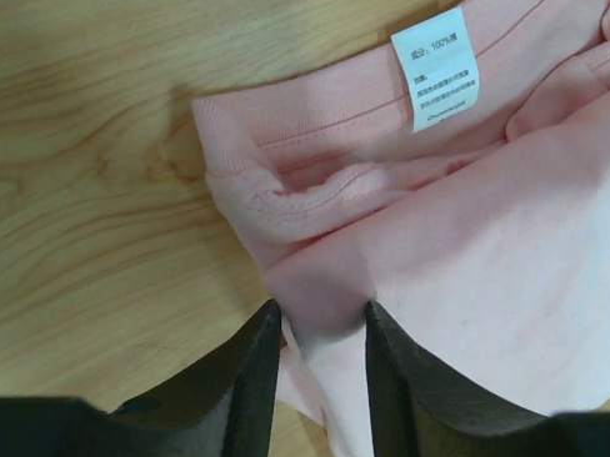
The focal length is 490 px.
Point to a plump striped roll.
I don't see the plump striped roll anywhere in the frame.

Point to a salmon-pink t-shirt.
(518, 262)

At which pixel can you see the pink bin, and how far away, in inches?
No pink bin in view, so I can't say.

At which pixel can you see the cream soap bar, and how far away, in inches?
This image doesn't seem to have a cream soap bar in it.

